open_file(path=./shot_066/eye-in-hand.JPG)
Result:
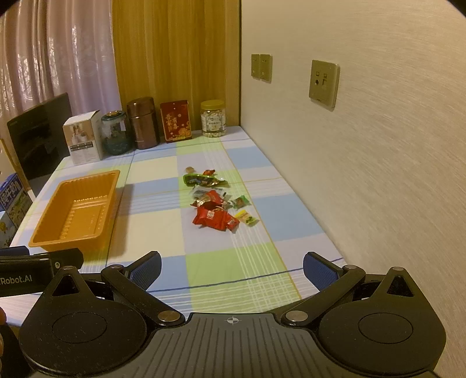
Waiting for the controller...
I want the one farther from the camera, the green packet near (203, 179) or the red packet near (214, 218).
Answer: the green packet
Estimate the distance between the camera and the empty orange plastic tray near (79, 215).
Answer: 0.499 metres
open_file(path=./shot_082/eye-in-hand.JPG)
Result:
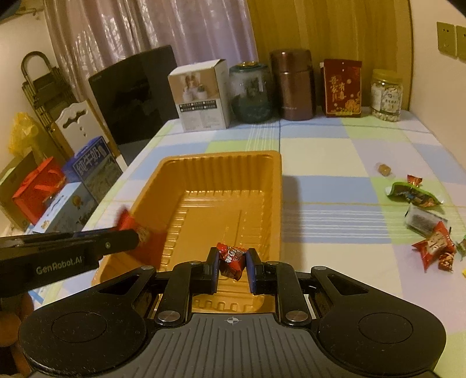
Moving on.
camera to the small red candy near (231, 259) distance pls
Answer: 0.129 metres
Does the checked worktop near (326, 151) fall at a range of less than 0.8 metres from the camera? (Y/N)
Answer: Y
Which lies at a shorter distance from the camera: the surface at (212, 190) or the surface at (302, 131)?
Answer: the surface at (212, 190)
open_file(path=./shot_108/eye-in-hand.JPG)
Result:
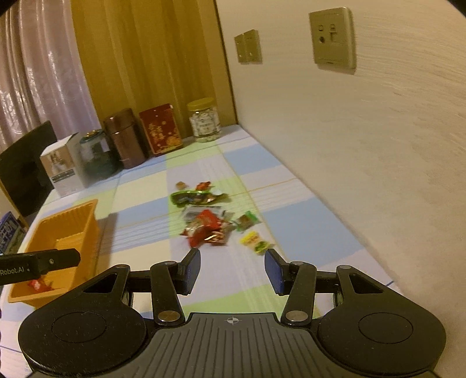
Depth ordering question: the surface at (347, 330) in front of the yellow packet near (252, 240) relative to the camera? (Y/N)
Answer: Y
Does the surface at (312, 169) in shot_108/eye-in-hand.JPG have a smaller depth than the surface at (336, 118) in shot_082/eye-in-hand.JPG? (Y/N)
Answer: Y
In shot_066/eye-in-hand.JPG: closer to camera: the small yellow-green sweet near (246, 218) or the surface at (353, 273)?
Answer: the surface at (353, 273)
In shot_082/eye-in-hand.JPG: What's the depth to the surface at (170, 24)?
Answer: 1.099 metres
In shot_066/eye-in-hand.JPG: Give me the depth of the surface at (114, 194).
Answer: 0.487 metres
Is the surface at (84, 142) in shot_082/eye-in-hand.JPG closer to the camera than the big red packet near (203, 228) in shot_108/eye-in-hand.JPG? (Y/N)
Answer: N
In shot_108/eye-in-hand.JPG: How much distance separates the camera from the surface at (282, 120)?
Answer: 0.462 metres
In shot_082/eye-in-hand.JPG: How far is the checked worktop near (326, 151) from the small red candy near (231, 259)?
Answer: 0.381 metres
